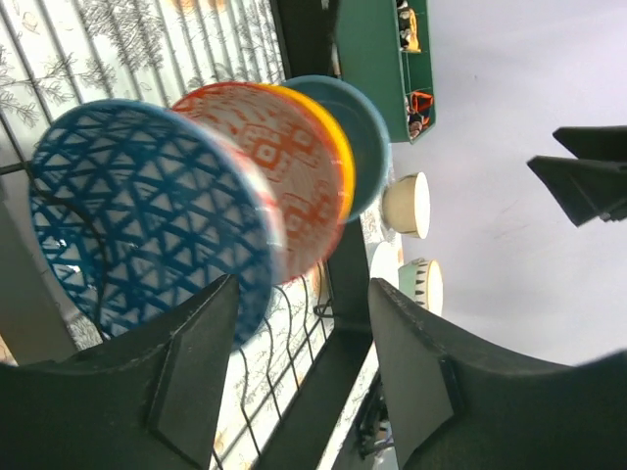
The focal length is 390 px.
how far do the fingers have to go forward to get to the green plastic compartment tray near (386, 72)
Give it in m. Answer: 0.386 m.
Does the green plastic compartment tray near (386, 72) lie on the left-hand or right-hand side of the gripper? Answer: Right.
